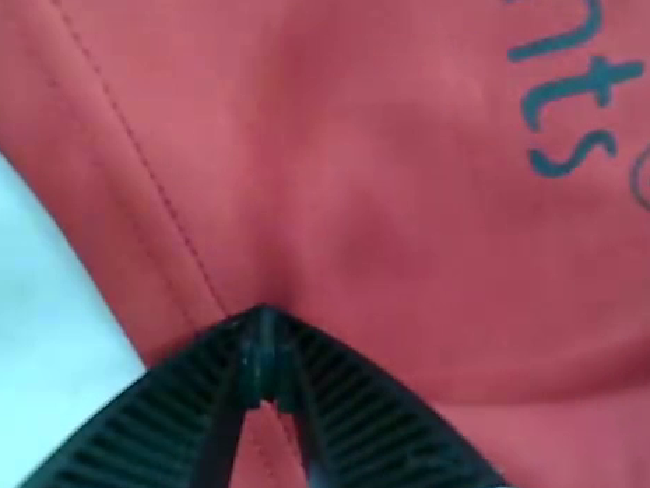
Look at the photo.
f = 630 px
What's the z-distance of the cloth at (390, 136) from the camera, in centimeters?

12.0 cm, roughly.

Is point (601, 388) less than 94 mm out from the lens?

no

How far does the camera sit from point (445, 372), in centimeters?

Roughly 14.0 cm.

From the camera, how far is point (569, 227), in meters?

0.133 m or so.

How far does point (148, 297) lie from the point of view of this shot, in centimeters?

It's roughly 12.0 cm from the lens.

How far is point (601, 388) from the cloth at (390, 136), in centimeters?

Around 7.8 cm.

